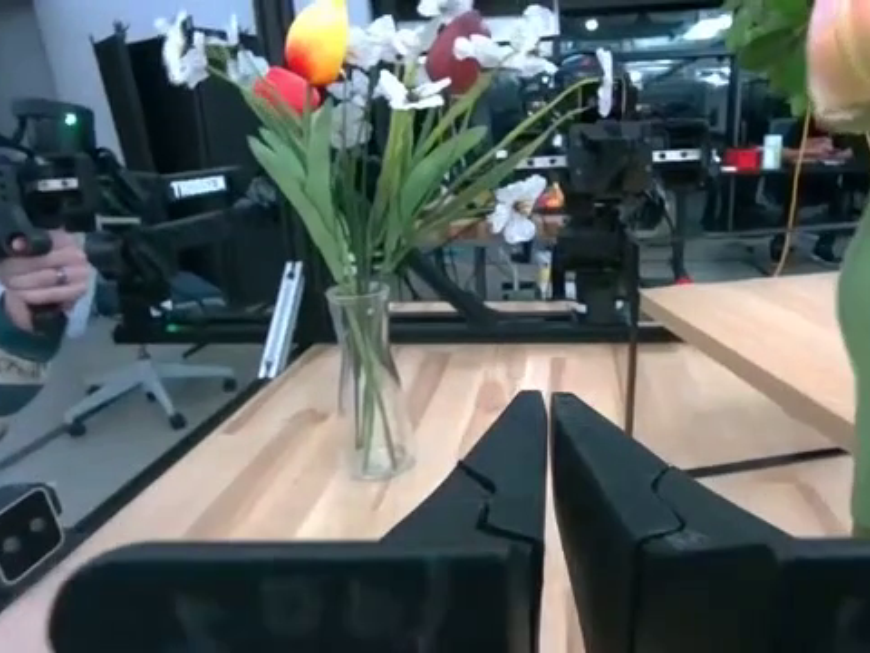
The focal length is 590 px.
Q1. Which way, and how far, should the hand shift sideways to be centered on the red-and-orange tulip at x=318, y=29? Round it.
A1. Left 5 inches.

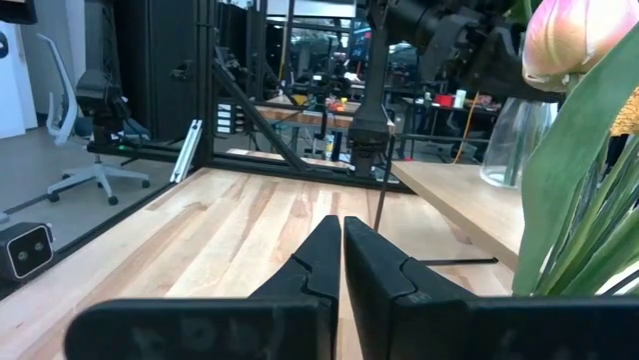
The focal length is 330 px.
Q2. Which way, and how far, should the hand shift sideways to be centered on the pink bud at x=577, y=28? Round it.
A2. Right 3 inches.

